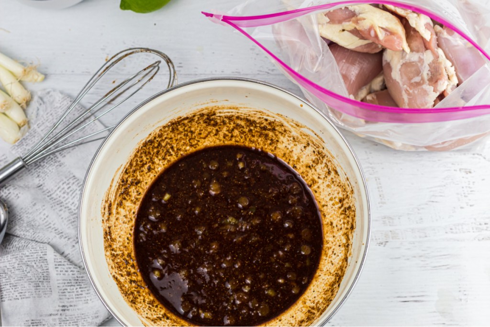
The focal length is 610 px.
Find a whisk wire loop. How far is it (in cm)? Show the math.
Position in the image: (94, 110)
Endpoints: (25, 161), (159, 62)
Size in pixels = sqrt((159 - 25)^2 + (161 - 62)^2) = 167 px
Real size: about 13.0 cm
Distance = focal length * real size / size in pixels = 610 * 13.0 / 167 = 47.5 cm
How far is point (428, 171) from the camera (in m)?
0.477
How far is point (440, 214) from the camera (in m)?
0.478
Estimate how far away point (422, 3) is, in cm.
42.1
